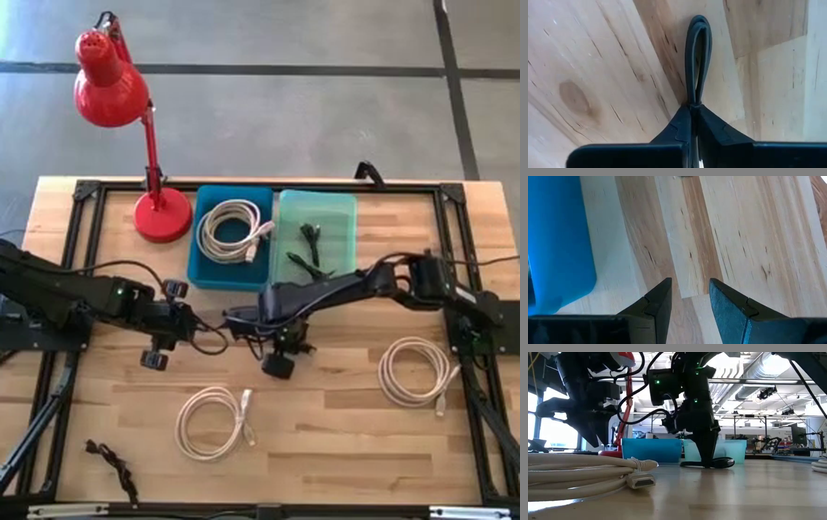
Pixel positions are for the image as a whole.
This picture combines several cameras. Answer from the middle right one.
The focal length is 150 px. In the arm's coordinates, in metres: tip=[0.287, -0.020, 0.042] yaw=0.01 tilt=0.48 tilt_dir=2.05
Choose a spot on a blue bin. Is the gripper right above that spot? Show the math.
Blue bin: pixel (556, 246)
Spot straight below the gripper: (699, 283)
Offset right in the image ≈ -0.115 m
Offset up in the image ≈ 0.034 m
Image right, in the arm's axes = (cos(yaw), sin(yaw)) = (cos(0.01), sin(0.01)) = (1.000, 0.010)
Image up, in the arm's axes = (-sin(yaw), cos(yaw)) = (-0.010, 1.000)
Move = offset right * image right + offset up * image up = -0.115 * (1.000, 0.010) + 0.034 * (-0.010, 1.000) = (-0.115, 0.033) m
New position = tip + move = (0.287, -0.020) + (-0.115, 0.033) = (0.172, 0.013) m
Length of the move = sqrt((-0.115)^2 + 0.033^2) = 0.120 m
Lined up (within 0.02 m)? 0.120 >= 0.02, so no
